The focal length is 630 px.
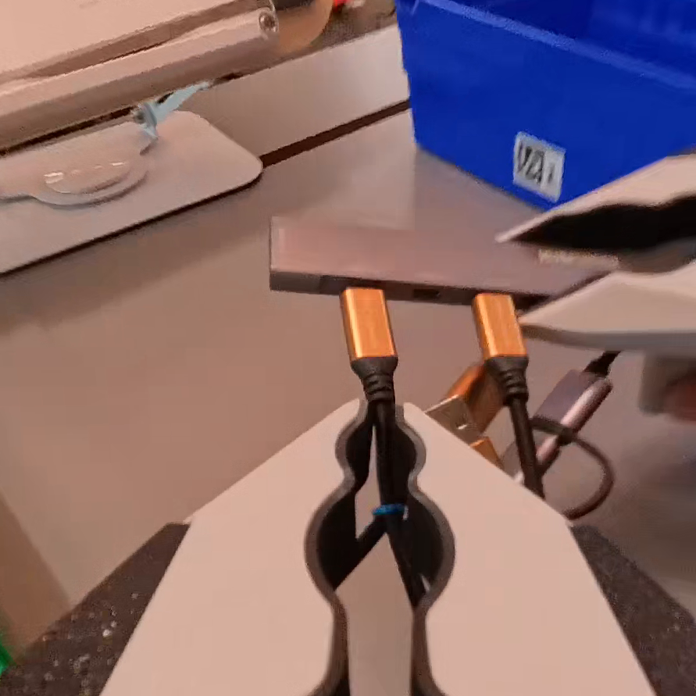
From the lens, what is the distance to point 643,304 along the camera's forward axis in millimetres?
164

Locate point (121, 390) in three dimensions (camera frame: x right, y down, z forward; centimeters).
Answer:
(-11.7, 2.8, 34.2)

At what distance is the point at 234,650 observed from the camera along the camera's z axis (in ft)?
0.233

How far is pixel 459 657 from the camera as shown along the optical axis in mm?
69

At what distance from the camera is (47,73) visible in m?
0.373

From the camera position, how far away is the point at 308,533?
0.091m

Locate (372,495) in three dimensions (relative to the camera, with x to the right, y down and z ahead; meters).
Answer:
(0.012, 0.068, 0.268)

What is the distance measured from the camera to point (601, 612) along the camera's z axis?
7.5cm

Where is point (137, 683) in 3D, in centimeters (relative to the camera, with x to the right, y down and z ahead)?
(-2.4, 3.9, 6.7)

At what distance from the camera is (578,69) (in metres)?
0.364

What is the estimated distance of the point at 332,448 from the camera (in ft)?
0.374

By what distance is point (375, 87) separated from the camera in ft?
2.079
